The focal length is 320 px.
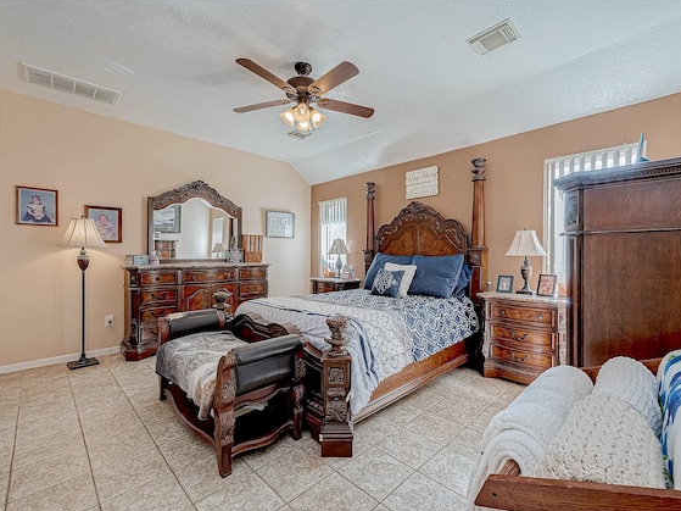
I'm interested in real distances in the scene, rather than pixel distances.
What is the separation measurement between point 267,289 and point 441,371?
3.03m

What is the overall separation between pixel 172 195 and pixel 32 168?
1363 millimetres

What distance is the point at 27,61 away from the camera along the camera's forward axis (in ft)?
9.64

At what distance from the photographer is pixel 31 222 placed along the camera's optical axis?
11.7ft

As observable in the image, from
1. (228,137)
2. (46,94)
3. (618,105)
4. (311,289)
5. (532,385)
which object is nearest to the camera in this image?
(532,385)

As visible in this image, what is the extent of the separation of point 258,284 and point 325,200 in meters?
1.96

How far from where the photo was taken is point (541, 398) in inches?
34.6

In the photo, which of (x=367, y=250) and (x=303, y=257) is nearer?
(x=367, y=250)

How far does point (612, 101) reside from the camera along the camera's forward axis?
9.42 ft

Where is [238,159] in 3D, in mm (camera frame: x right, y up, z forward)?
(-1599, 1506, 5114)

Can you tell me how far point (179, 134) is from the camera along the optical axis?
4521 mm

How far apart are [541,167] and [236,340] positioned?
3.46 metres

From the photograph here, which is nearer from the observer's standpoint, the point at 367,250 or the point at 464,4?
the point at 464,4

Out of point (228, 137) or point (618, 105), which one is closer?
point (618, 105)

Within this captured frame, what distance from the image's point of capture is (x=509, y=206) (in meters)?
3.60

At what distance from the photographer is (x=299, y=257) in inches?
235

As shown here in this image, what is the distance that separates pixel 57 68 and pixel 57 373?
2.96 meters

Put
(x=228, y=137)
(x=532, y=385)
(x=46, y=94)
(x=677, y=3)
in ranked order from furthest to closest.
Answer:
1. (x=228, y=137)
2. (x=46, y=94)
3. (x=677, y=3)
4. (x=532, y=385)

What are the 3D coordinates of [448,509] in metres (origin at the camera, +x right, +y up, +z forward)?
(0.54, -1.25, 1.58)

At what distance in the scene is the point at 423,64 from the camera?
9.14ft

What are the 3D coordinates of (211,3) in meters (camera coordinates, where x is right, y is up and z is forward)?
(-0.86, 1.68, 2.19)

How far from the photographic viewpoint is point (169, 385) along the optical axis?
2.64m

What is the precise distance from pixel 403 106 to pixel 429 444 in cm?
326
